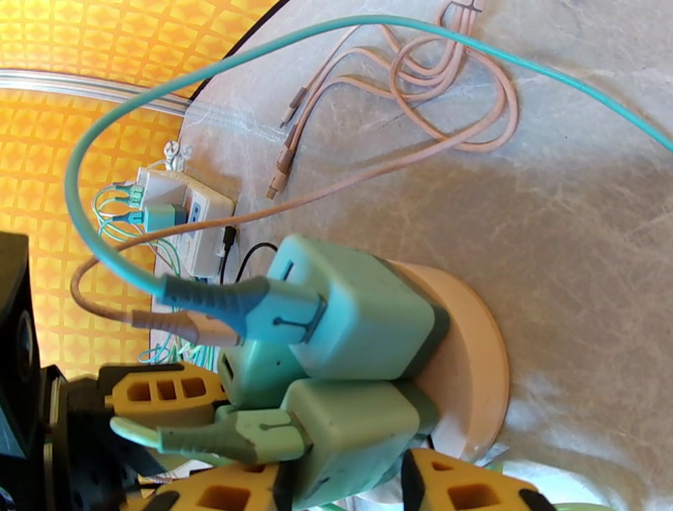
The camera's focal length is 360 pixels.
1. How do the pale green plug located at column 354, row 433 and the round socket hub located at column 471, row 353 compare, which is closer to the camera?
pale green plug
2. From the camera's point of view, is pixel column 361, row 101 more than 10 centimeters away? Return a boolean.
true
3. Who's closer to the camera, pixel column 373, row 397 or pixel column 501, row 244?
pixel column 373, row 397
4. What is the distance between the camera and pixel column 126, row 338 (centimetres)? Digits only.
61.5
